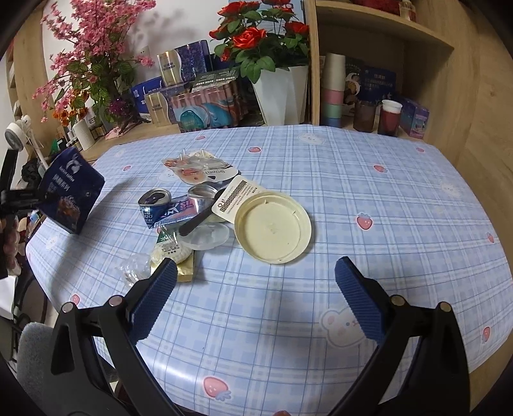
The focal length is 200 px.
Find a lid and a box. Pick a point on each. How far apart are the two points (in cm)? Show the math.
Lid: pixel (273, 227), depth ≈ 24.2 cm
Box: pixel (414, 114), depth ≈ 43.8 cm
Gap across the image ≈ 58.8 cm
Depth gap = 43.8 - 24.2 = 19.6 cm
Total distance = √(gap across the image² + depth gap²) = √(58.8² + 19.6²) = 62.0 cm
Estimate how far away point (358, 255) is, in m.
0.213
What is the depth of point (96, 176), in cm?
26.5
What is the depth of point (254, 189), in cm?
26.9
